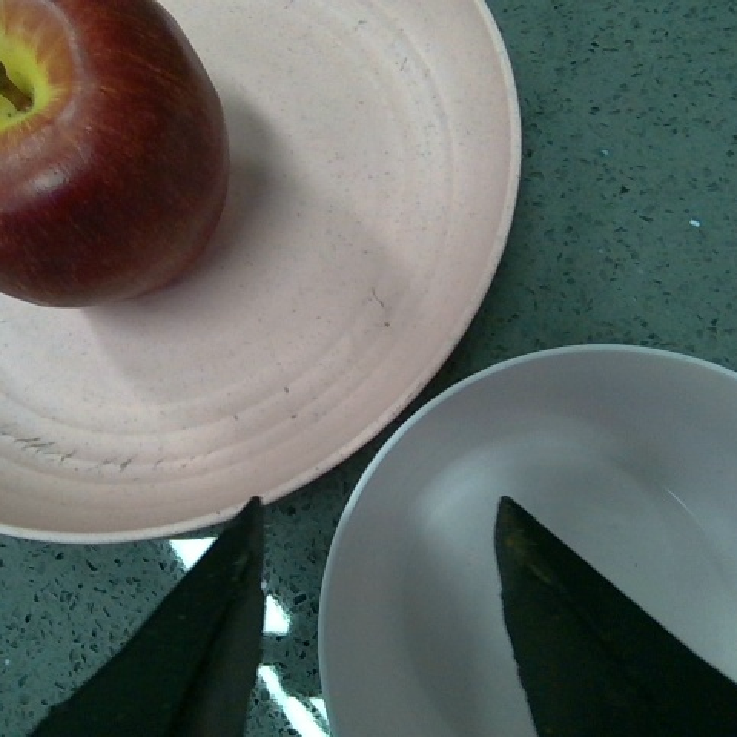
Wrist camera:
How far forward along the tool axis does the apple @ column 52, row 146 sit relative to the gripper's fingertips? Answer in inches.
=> Approx. 2.1in.
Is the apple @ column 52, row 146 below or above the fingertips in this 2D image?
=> The apple @ column 52, row 146 appears above the fingertips in the 2D image.
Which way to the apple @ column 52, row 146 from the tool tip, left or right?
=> The answer is left.
